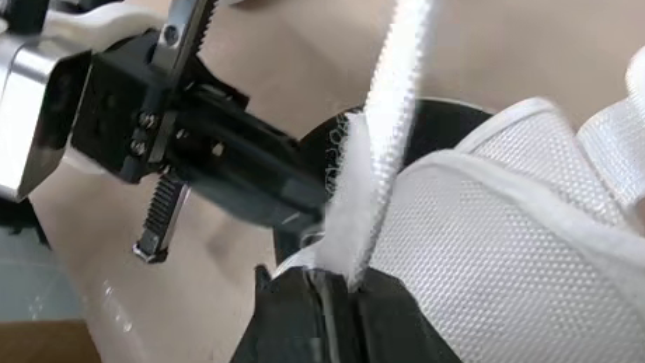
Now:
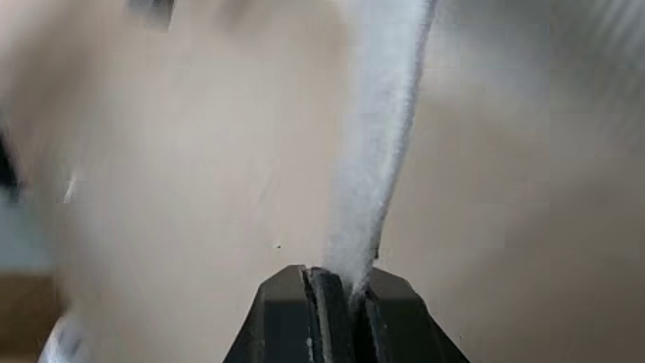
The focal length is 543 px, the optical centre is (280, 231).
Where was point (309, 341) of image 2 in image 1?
on the gripper
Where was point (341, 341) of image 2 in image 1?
on the gripper
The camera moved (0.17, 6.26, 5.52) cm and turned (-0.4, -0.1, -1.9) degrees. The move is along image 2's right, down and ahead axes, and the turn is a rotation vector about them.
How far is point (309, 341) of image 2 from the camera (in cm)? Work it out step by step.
Match in image 1: it moves with the camera, so can't triangulate
Estimated depth ~ 6.8 cm
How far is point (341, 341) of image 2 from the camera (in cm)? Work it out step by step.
Match in image 1: it moves with the camera, so can't triangulate
Estimated depth ~ 6.9 cm
